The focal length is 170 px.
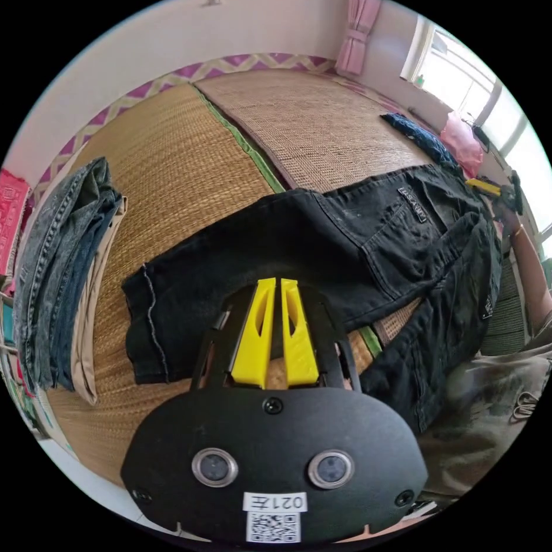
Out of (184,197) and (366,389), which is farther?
(184,197)

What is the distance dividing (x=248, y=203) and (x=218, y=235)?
0.251ft

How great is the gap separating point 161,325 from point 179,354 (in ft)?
0.15

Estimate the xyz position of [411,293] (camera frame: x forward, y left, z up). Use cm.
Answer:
(22.7, -23.3, -2.9)

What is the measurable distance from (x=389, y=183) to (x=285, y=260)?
318mm

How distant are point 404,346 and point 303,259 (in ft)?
0.71

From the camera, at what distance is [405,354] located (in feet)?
0.64

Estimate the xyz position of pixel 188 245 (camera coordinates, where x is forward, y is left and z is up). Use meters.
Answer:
(0.223, 0.128, 0.045)

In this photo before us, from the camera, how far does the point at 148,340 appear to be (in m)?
0.18

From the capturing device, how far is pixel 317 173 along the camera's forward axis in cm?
29.3

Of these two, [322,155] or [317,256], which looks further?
[322,155]

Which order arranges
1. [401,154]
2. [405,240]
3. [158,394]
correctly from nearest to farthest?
[158,394] < [405,240] < [401,154]

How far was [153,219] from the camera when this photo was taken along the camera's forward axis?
24.1 centimetres

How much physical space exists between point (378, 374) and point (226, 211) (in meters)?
0.34

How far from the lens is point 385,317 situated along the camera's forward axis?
0.22 meters

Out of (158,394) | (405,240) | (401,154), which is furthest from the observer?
(401,154)

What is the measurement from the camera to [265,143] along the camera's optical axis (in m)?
0.31

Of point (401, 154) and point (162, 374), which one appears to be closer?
point (162, 374)

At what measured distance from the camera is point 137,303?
7.87 inches

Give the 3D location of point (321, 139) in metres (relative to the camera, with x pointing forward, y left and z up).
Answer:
(0.336, -0.116, 0.355)

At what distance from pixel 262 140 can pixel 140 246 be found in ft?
1.14

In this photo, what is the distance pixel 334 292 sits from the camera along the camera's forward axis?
0.725ft

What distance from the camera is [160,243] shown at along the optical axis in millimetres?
229
